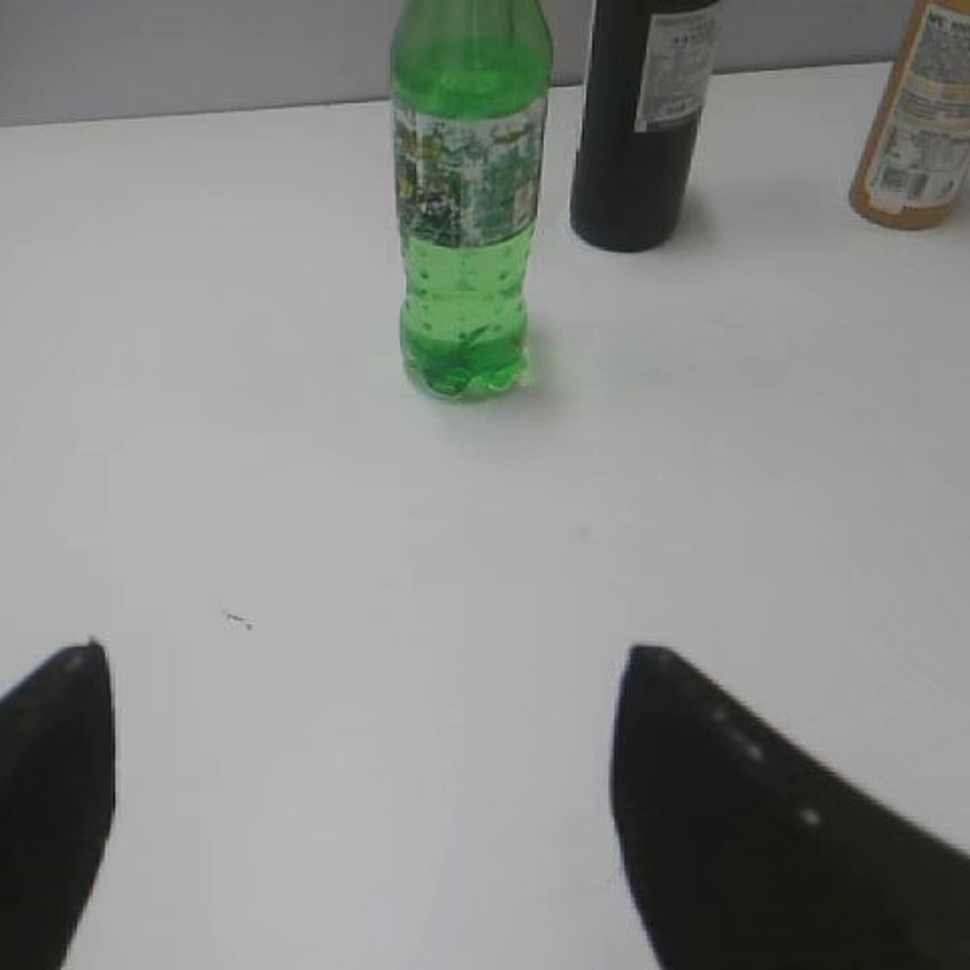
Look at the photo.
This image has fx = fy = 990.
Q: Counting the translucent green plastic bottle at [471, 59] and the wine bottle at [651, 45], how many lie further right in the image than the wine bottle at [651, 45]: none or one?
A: none
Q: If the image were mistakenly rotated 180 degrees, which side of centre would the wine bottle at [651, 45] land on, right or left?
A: left
